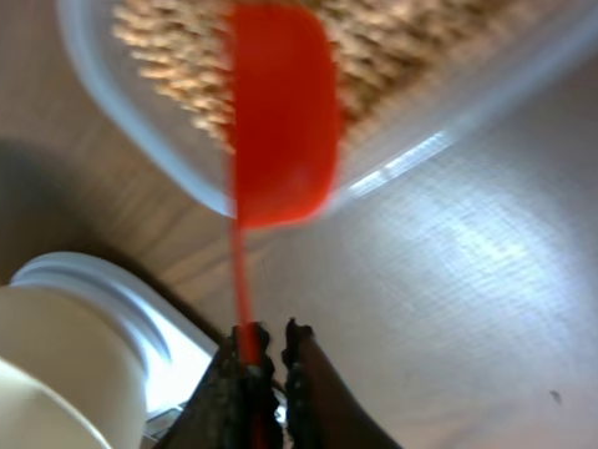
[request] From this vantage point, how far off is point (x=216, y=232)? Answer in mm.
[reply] 248mm from the camera.
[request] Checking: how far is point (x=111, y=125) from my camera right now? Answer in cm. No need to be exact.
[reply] 22cm.
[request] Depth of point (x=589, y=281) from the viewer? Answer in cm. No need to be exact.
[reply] Around 22cm.
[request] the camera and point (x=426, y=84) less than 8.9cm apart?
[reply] no
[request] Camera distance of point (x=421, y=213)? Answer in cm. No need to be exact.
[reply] Depth: 22cm.
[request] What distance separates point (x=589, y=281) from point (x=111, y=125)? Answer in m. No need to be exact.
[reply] Approximately 0.27m.
